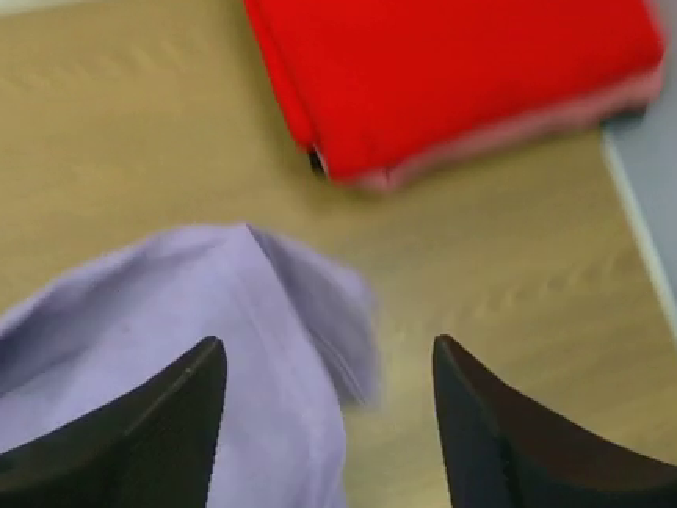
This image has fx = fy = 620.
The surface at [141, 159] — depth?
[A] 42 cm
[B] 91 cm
A
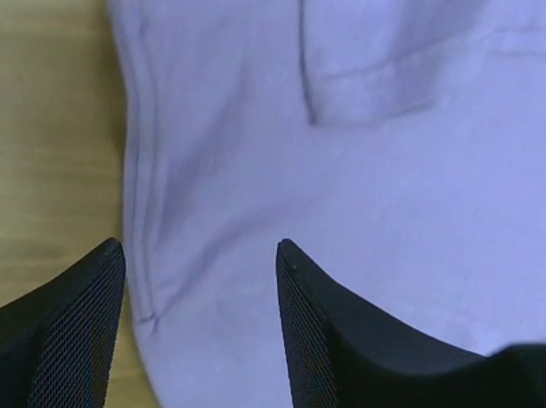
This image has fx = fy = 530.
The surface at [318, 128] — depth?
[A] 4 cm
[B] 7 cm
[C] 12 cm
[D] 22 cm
D
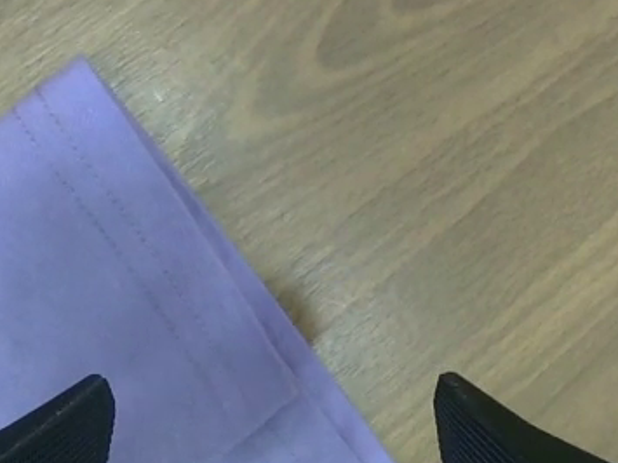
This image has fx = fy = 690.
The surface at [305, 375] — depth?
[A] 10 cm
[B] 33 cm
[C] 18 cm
C
